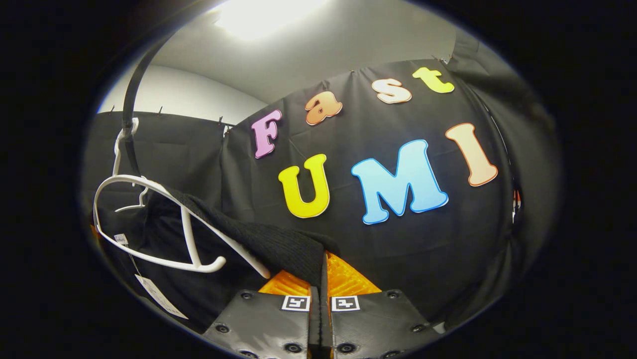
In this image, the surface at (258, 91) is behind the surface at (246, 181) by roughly 115.0 centimeters.
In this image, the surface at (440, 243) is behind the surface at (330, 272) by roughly 30.8 centimeters.
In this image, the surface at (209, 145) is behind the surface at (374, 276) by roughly 53.9 centimeters.
